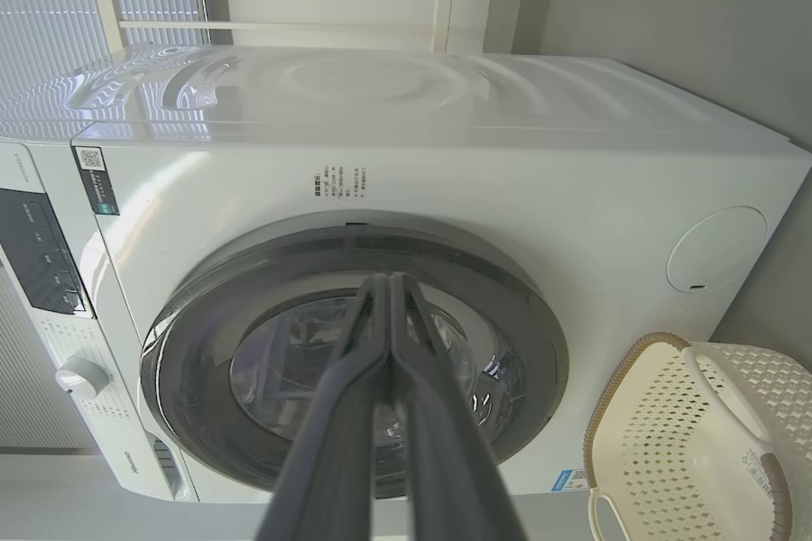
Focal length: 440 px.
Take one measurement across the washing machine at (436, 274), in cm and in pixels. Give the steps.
Physical size ≈ 74.7 cm
Edges: (9, 274), (747, 274)
Size in pixels = 747 − 9 = 738 px
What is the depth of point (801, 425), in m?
0.327
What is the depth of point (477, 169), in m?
0.367
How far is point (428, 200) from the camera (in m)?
0.381
